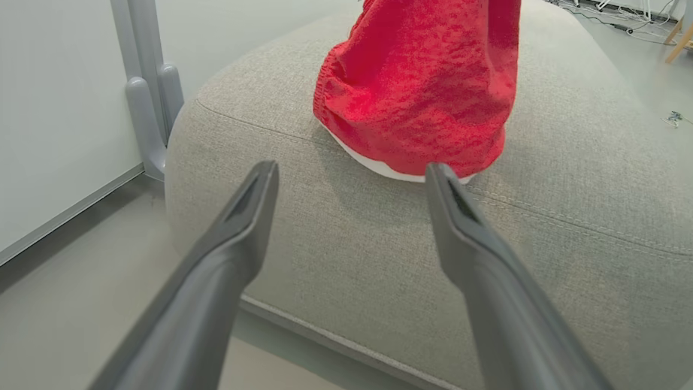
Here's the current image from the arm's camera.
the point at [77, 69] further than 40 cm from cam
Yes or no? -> Yes
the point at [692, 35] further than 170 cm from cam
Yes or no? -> Yes
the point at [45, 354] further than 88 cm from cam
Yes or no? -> No
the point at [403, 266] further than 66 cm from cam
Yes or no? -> No
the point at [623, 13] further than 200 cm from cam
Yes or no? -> Yes
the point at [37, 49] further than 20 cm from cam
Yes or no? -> Yes
